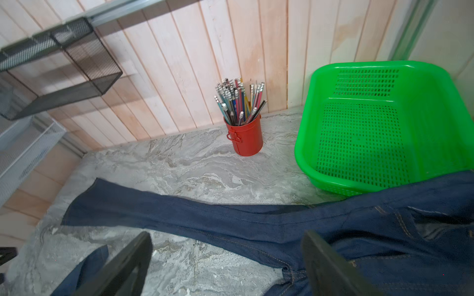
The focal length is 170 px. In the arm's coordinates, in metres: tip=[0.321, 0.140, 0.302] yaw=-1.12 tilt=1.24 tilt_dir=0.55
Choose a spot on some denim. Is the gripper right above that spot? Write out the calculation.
Denim: pixel (400, 231)
Where the gripper would land: (274, 291)
Offset right in the picture ≈ 0.209 m
Offset up in the picture ≈ 0.060 m
Picture right, in the arm's axes = (cos(yaw), sin(yaw)) = (cos(-1.12), sin(-1.12)) = (0.436, -0.900)
Picture up, in the arm's axes = (-sin(yaw), cos(yaw)) = (0.900, 0.436)
Move = offset right × picture right + offset up × picture up = 0.209 × (0.436, -0.900) + 0.060 × (0.900, 0.436) = (0.145, -0.162) m
New position = tip + move = (0.321, 0.140) + (0.145, -0.162) = (0.466, -0.022) m
Distance to move = √(0.145² + (-0.162)²) = 0.217 m
Lined up (within 0.02 m)? 0.217 ≥ 0.02, so no
